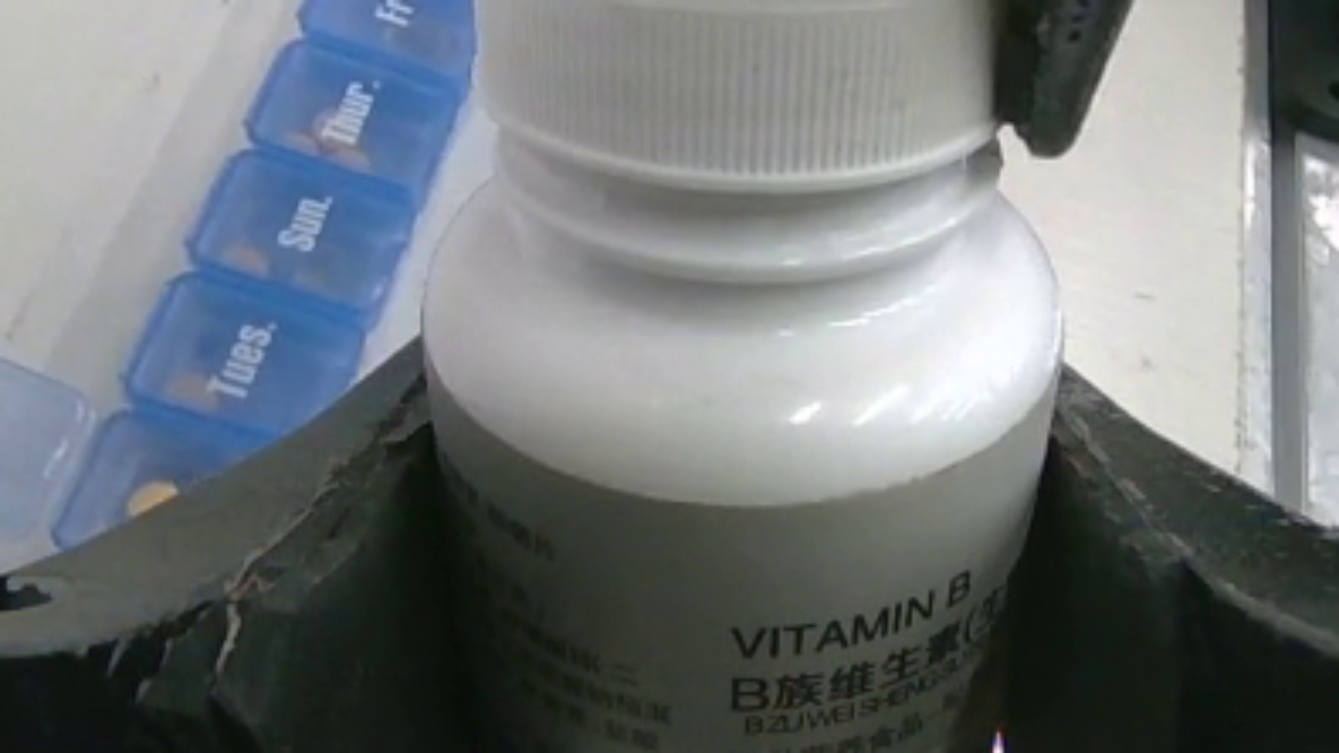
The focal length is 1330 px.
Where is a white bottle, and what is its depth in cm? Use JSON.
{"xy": [744, 330], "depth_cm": 8.7}
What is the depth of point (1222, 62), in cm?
37.6
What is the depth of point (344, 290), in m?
0.261
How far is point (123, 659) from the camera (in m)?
0.058
